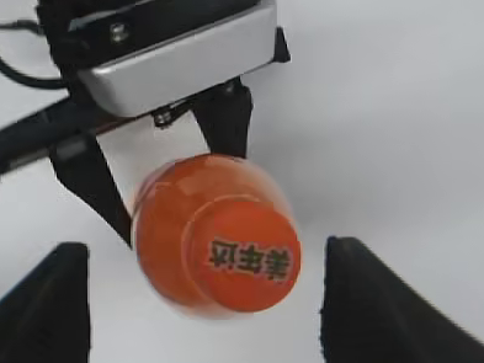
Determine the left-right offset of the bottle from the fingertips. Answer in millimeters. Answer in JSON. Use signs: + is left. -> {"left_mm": -2}
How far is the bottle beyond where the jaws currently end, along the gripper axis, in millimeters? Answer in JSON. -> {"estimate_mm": 35}
